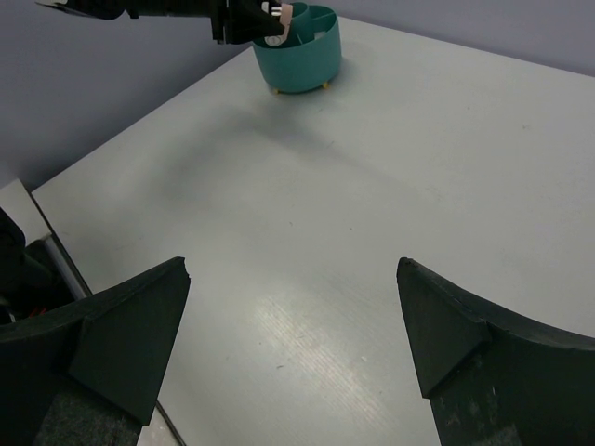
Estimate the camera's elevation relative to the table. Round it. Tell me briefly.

The camera is at 36 centimetres.

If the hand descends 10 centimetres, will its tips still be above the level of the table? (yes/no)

yes

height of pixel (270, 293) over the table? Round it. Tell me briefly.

Its height is 0 centimetres.

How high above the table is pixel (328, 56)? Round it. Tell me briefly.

It's 6 centimetres up.

